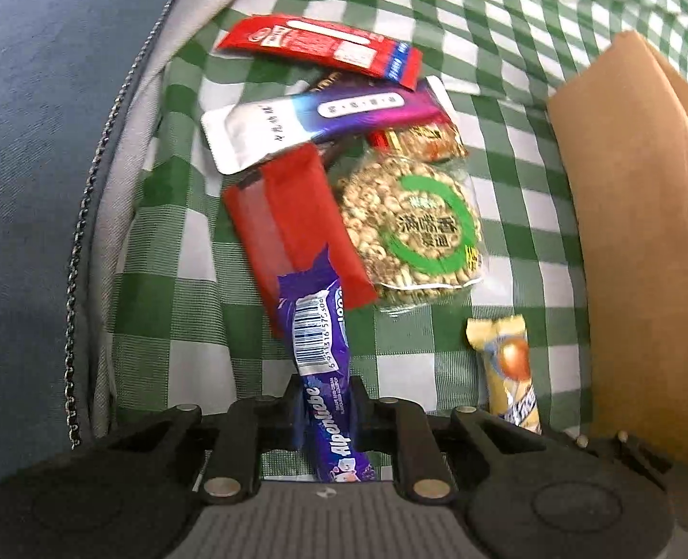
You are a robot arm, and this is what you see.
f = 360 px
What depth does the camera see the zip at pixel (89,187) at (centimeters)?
13.6 cm
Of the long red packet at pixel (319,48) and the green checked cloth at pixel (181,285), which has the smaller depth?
the green checked cloth
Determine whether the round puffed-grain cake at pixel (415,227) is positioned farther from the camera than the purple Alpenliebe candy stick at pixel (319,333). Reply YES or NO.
YES
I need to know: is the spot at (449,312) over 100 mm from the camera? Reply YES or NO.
YES
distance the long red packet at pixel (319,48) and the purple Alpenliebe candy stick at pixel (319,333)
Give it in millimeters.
184 mm
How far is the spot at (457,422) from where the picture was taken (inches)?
3.4 in
